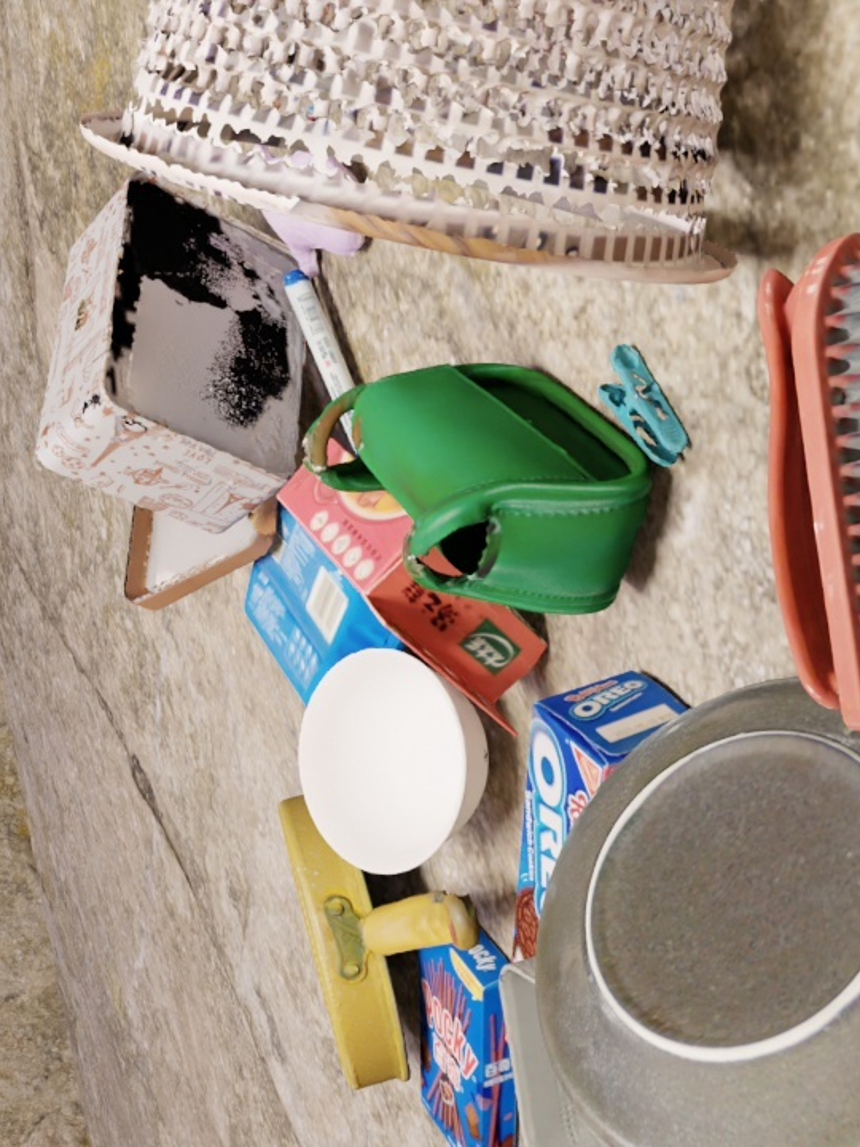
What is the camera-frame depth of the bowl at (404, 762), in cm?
79.1
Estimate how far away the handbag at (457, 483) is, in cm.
62.0
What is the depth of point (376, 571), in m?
0.686
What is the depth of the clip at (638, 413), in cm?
59.1
